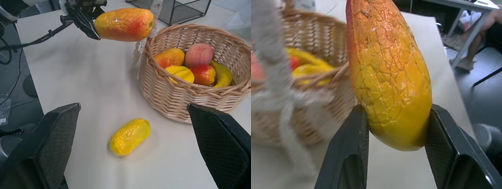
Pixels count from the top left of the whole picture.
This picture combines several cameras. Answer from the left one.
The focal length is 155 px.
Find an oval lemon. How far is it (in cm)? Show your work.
Pixel: (130, 136)
Opposite edges: (112, 152), (147, 121)
Apparent size = sqrt((147 - 112)**2 + (152 - 121)**2) = 47 px
Actual size ~ 7.5 cm
Distance = focal length * actual size / apparent size = 155 * 7.5 / 47 = 24.7 cm
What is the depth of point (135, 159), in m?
0.248
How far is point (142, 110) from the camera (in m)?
0.309
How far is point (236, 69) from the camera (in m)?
0.294
